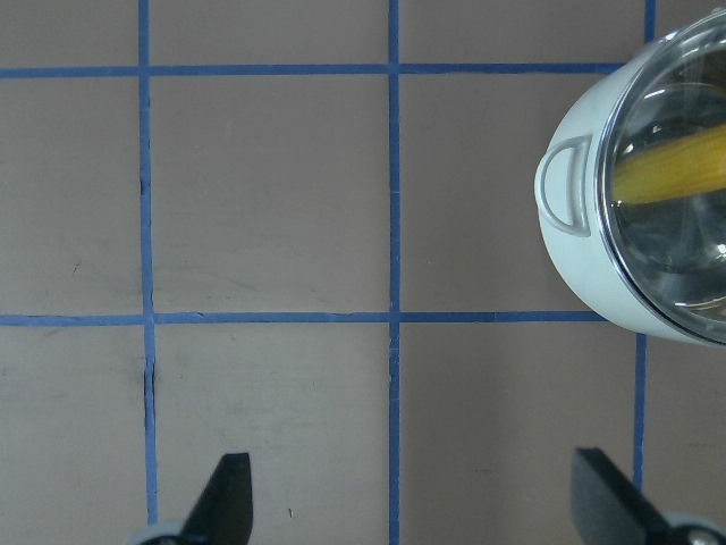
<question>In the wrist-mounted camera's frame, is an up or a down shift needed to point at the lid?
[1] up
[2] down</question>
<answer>[1]</answer>
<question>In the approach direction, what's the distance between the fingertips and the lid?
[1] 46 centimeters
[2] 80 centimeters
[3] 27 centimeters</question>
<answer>[3]</answer>
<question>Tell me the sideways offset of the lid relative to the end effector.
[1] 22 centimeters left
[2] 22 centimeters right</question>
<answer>[2]</answer>
